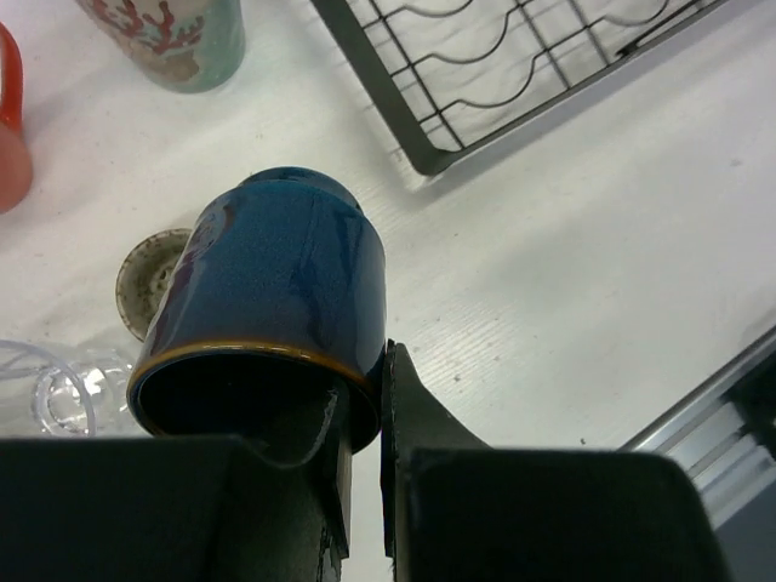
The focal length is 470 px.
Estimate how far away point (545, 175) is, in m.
0.345
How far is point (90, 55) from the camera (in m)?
0.301
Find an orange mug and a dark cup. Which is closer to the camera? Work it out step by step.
Orange mug: at (22, 166), depth ≈ 27.7 cm
Dark cup: at (270, 315), depth ≈ 10.9 cm
Depths: 10.9 < 27.7
Answer: dark cup
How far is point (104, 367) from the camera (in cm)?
29.8
